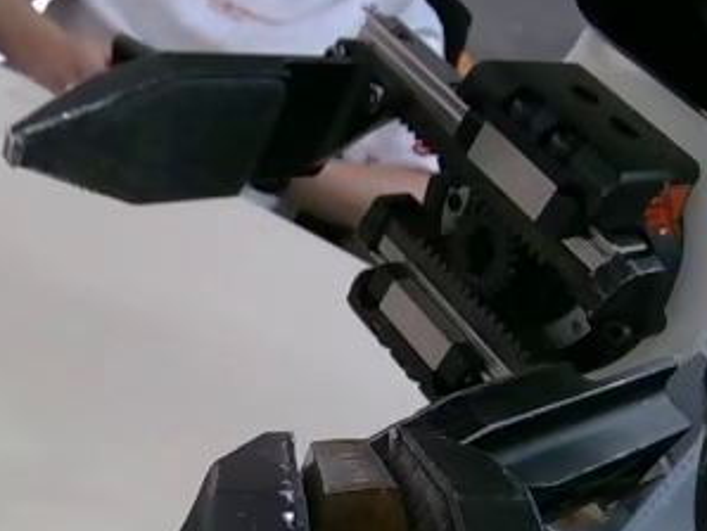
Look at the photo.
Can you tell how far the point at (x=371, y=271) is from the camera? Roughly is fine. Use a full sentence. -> The depth of the point at (x=371, y=271) is 0.18 m.
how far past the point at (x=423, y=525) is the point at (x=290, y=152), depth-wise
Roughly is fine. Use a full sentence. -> Depth-wise, the point at (x=290, y=152) exceeds the point at (x=423, y=525) by 0.10 m.
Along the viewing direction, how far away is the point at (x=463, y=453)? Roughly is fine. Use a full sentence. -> The camera sees the point at (x=463, y=453) at a depth of 0.09 m.
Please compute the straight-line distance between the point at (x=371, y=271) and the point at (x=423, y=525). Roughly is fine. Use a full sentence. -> The actual distance between the point at (x=371, y=271) and the point at (x=423, y=525) is close to 0.10 m.
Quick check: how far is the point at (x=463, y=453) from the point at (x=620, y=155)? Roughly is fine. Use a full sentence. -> In the real scene, the point at (x=463, y=453) and the point at (x=620, y=155) are separated by 0.08 m, point to point.
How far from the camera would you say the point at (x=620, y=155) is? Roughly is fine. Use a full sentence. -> The photo places the point at (x=620, y=155) at a depth of 0.15 m.
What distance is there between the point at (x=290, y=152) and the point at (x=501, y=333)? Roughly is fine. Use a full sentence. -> The 3D distance between the point at (x=290, y=152) and the point at (x=501, y=333) comes to 0.05 m.
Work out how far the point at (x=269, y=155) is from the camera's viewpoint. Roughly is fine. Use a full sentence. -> By my estimate, the point at (x=269, y=155) is 0.17 m from the camera.
